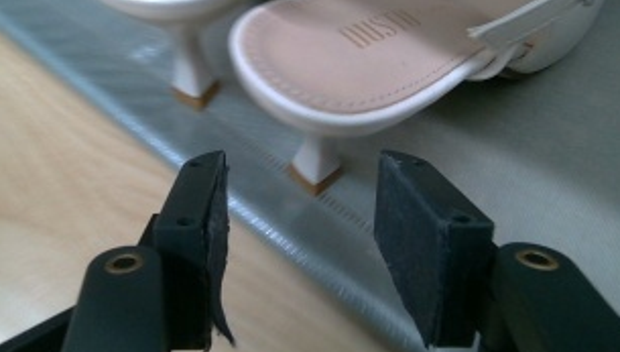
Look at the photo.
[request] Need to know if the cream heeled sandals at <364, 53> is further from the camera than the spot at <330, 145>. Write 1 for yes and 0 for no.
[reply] 0
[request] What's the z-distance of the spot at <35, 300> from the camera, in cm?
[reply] That's 15 centimeters.
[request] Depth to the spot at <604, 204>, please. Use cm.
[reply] 17 centimeters.
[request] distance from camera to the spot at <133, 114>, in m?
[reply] Maybe 0.18 meters.
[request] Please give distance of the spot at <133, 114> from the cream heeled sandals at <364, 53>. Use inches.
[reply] That's roughly 4 inches.
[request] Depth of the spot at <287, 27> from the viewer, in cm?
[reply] The camera is 12 centimeters from the spot at <287, 27>.
